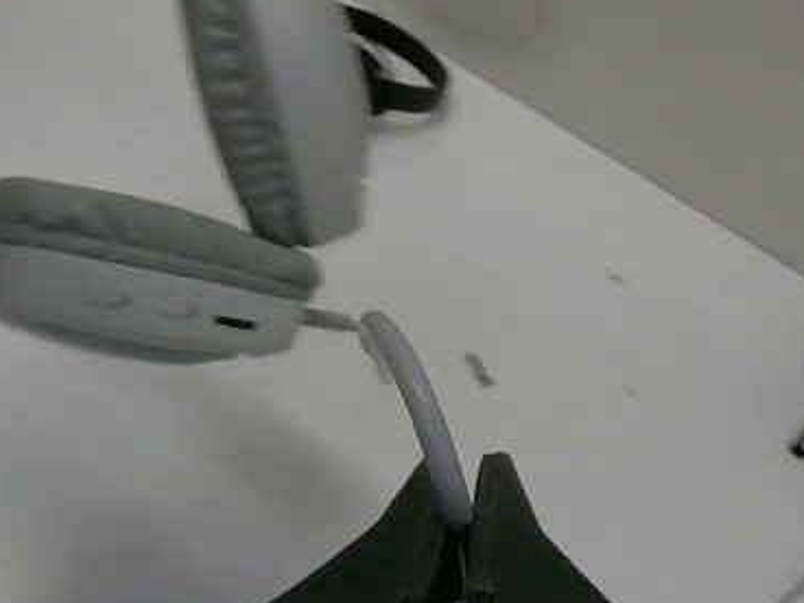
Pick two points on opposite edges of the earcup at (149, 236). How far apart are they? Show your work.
True span ≈ 2.3 cm
Opposite edges: (144, 268), (156, 203)
Apparent span = √((156 - 144)² + (268 - 203)²) = 66 px
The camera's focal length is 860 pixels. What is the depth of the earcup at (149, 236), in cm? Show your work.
Distance from the camera = focal length × true span / apparent span = 860 × 2.3 / 66 = 30.0 cm
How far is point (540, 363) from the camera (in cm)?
63.4
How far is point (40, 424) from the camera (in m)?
0.500
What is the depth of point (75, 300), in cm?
28.9
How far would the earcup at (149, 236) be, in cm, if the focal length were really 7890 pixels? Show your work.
Distance from the camera = focal length × true span / apparent span = 7890 × 2.3 / 66 = 275.0 cm
